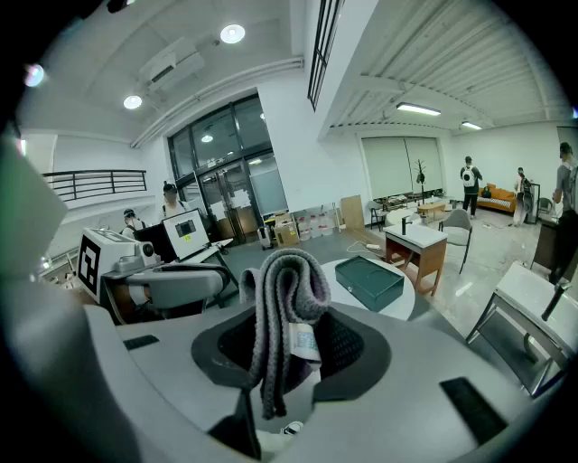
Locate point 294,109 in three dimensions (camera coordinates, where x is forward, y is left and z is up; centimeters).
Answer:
(292.4, -6.6, 329.0)

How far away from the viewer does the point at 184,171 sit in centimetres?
367.2

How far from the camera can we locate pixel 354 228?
11.249 feet

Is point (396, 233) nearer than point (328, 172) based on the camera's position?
Yes

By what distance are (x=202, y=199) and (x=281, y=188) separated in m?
2.524

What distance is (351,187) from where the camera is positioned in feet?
11.258

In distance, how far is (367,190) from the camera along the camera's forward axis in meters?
3.426

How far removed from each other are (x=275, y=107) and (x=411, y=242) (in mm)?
4287

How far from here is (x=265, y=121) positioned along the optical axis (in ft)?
9.982

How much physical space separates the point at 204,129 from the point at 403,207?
6555 millimetres

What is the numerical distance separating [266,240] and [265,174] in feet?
6.287

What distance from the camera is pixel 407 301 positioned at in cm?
35.4

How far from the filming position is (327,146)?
318.7cm

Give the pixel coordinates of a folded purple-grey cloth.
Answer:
(287, 298)

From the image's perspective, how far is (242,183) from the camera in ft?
12.266

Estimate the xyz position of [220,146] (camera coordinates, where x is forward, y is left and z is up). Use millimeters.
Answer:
(3506, 2208, 2670)

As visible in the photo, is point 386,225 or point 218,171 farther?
point 218,171

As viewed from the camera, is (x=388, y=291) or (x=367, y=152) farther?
(x=367, y=152)
